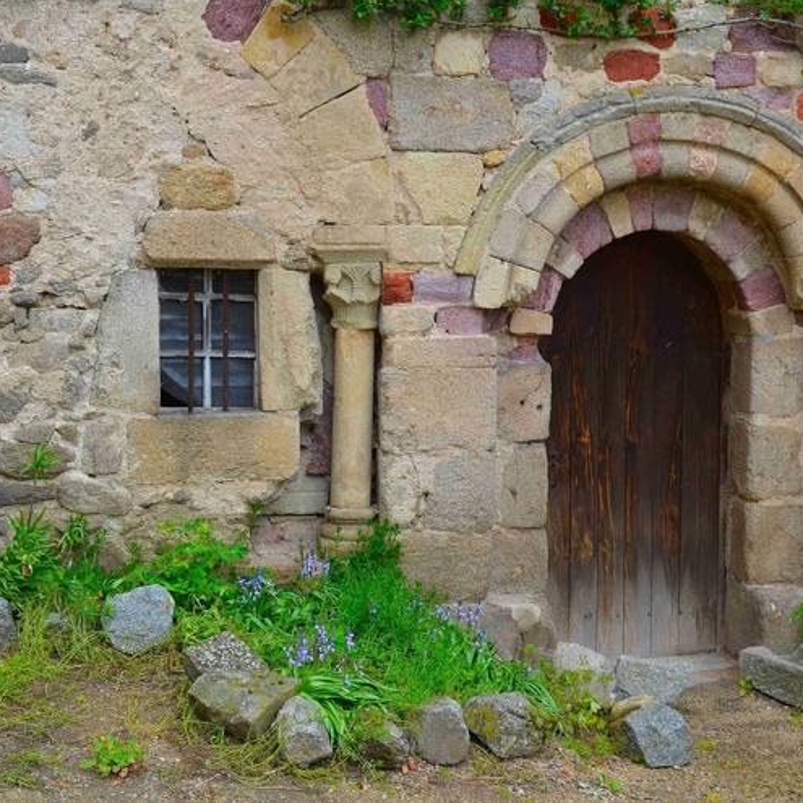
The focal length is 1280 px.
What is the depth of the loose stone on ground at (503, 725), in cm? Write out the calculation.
Edge pixels: (465, 723), (541, 723)
Actual size ≈ 28.7 cm
Size in the image = 541 − 465 = 76 px
Distance from the camera = focal length × actual size ÷ size in the image = 1280 × 28.7 ÷ 76 = 483.4 cm
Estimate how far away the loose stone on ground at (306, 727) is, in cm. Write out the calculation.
Edge pixels: (291, 696), (312, 765)
Actual size ≈ 25.3 cm
Size in the image = √((312 − 291)² + (765 − 696)²) = 72 px
Distance from the camera = focal length × actual size ÷ size in the image = 1280 × 25.3 ÷ 72 = 449.8 cm
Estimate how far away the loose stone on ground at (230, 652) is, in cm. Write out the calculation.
Edge pixels: (185, 670), (265, 662)
Actual size ≈ 30.6 cm
Size in the image = √((265 − 185)² + (670 − 662)²) = 80 px
Distance from the camera = focal length × actual size ÷ size in the image = 1280 × 30.6 ÷ 80 = 489.6 cm
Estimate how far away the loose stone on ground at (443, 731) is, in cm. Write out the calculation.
Edge pixels: (440, 696), (440, 765)
Actual size ≈ 25.4 cm
Size in the image = 765 − 696 = 69 px
Distance from the camera = focal length × actual size ÷ size in the image = 1280 × 25.4 ÷ 69 = 471.2 cm
